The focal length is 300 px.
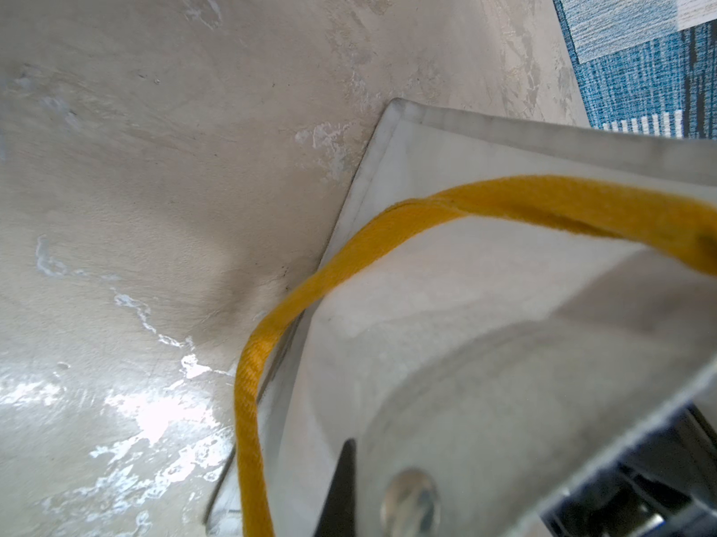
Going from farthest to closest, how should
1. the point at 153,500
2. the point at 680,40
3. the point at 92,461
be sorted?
the point at 680,40 > the point at 153,500 > the point at 92,461

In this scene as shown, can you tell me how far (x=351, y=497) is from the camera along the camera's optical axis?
0.069 m

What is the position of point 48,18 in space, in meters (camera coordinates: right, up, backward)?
(-0.128, 0.097, -0.127)

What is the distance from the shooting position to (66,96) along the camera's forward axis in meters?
0.134

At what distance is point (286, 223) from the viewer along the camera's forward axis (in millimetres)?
203

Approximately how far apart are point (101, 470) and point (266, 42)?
242 millimetres

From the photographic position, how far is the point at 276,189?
0.640 ft

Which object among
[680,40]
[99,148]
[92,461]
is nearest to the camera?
[99,148]

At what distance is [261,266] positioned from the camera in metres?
0.198

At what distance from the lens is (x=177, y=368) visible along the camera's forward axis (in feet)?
0.591

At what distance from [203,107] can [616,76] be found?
1.994 feet

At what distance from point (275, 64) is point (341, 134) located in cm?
5.7

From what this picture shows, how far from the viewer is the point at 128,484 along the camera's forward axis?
0.177m

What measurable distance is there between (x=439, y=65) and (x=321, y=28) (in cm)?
11.4

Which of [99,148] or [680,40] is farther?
[680,40]

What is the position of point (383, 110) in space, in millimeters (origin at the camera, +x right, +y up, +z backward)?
(20, 117, -233)

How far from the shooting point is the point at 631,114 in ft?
1.619

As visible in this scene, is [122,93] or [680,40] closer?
[122,93]

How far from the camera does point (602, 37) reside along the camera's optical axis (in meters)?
0.418

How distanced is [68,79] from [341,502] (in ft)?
0.615

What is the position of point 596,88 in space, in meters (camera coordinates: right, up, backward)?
(0.396, 0.281, -0.478)

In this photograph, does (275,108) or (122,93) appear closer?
(122,93)

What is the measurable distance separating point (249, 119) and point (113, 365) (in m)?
0.146
